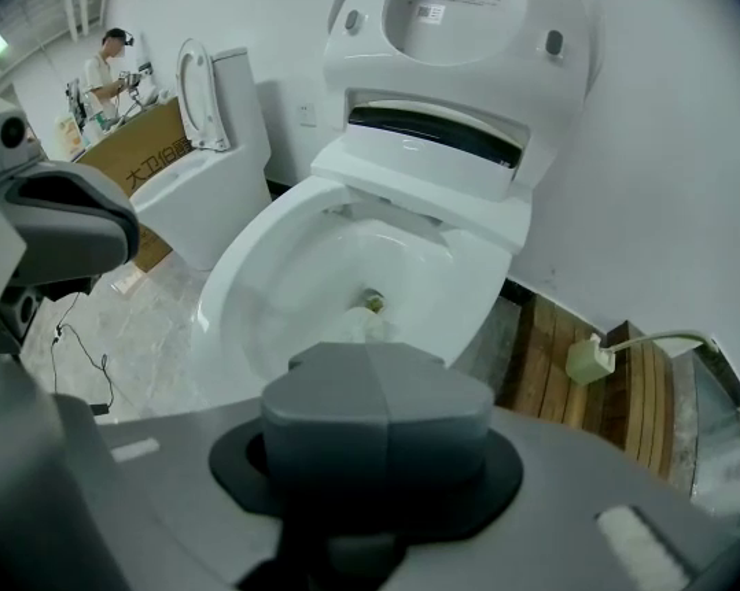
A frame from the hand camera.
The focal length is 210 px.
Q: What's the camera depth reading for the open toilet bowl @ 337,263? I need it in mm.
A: 446 mm
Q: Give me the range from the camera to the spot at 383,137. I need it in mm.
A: 283 mm
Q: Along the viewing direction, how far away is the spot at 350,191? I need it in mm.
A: 361 mm
